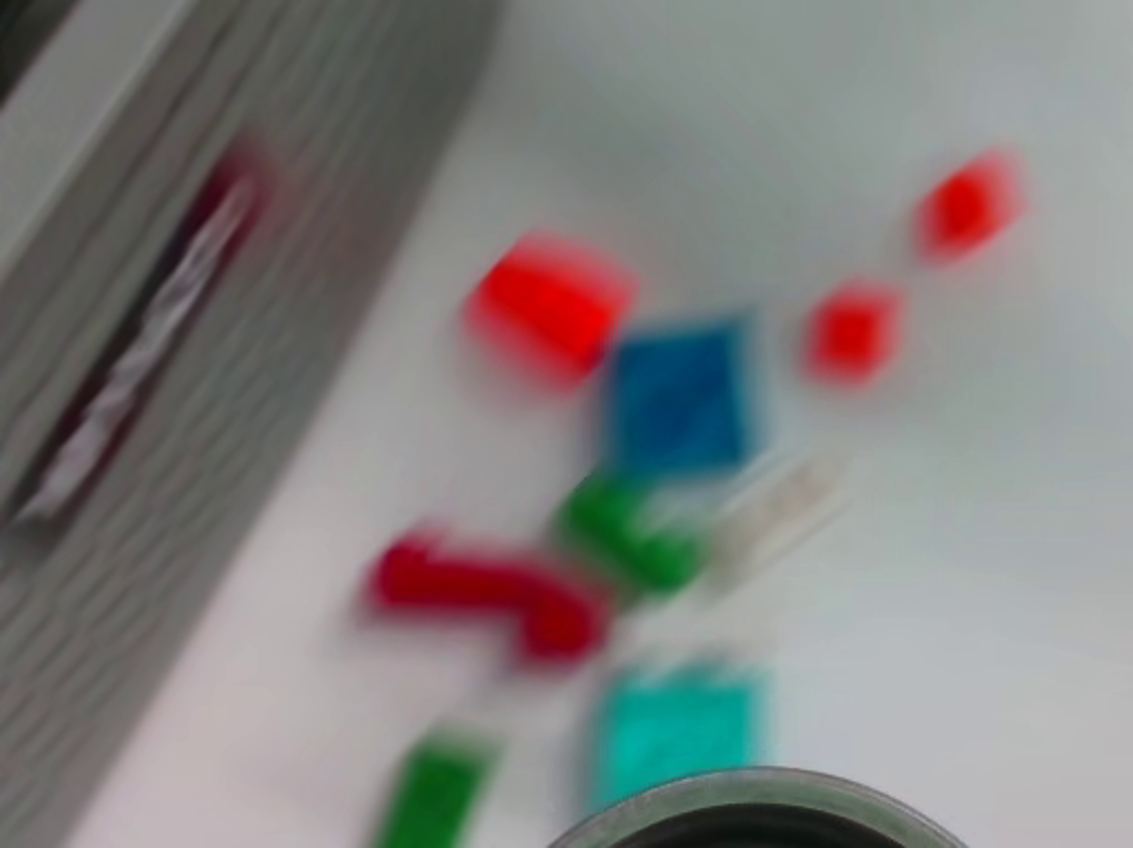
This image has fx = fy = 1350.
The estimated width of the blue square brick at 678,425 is 2.9 centimetres.
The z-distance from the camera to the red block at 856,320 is 31.8 centimetres.
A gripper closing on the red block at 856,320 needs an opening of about 2.1 centimetres.
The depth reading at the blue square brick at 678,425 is 29.6 centimetres.
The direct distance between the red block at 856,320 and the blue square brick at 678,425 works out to 5.2 centimetres.
